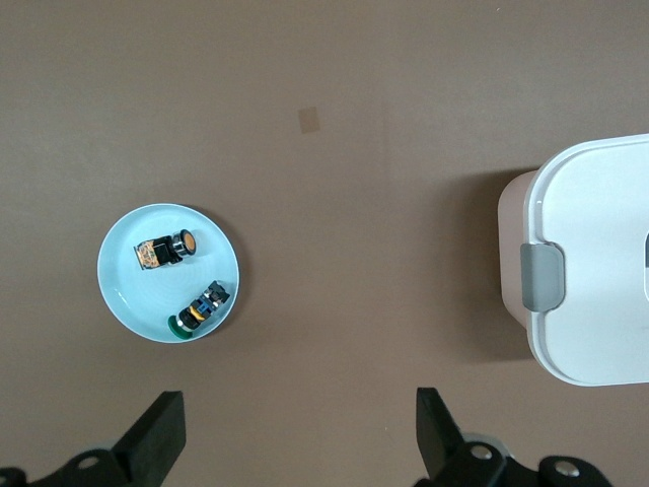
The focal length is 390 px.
Q1. Along the direction of approach, how far does the light blue plate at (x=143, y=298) lie ahead of the tips?
Options: 60.3 cm | 36.8 cm
A1. 36.8 cm

Q2. On which side, left or right, of the fingers is the light blue plate?
Options: left | right
A2. left

